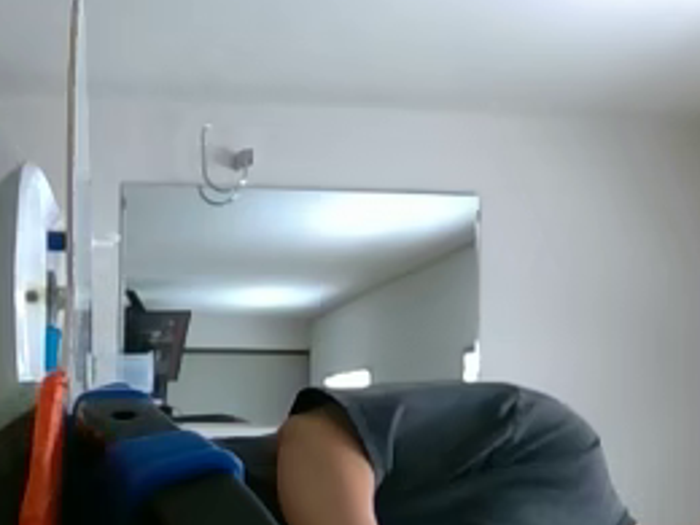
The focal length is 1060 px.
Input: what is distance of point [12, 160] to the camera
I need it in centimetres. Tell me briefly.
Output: Point [12, 160] lies at roughly 271 cm from the camera.
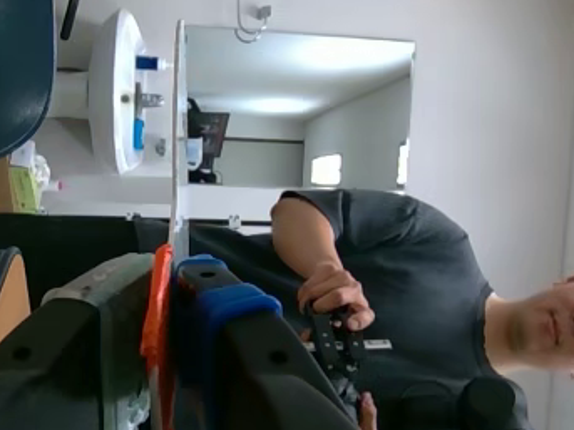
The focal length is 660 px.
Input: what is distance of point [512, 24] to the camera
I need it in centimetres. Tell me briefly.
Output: Point [512, 24] lies at roughly 285 cm from the camera.
